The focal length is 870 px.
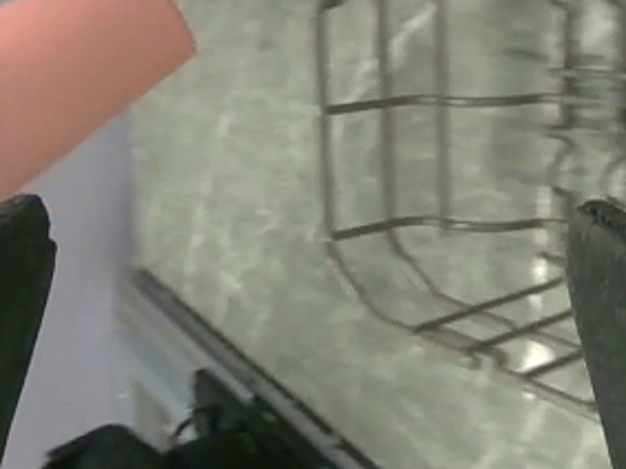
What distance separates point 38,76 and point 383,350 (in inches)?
10.37

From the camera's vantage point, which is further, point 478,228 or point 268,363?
point 268,363

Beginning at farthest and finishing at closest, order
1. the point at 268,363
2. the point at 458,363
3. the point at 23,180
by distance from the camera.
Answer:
the point at 268,363 > the point at 458,363 > the point at 23,180

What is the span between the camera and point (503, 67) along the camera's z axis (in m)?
0.408

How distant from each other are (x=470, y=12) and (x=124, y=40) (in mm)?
168

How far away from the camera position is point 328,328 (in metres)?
0.585

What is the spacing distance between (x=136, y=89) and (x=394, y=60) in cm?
14.9

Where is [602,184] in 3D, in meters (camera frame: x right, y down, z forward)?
(0.125, -0.022, 0.373)

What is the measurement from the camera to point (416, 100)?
0.421 meters

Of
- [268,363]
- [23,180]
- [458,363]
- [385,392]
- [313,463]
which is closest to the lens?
[23,180]

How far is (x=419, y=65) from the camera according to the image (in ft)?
1.505

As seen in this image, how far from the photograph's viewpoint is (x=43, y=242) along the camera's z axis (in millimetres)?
146

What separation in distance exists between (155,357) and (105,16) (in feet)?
1.661

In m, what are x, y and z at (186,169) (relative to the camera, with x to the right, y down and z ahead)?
(-0.105, -0.056, 0.731)

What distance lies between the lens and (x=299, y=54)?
0.556 meters

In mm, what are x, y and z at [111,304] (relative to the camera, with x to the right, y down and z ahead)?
(-205, 69, 915)

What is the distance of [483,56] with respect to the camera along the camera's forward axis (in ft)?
1.367

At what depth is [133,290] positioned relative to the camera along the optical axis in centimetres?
87.0

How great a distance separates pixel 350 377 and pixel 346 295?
2.11 inches

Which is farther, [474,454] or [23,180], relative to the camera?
[474,454]

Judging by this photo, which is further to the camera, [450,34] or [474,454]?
[474,454]

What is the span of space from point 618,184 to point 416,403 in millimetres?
204

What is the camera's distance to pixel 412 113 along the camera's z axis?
1.549 feet
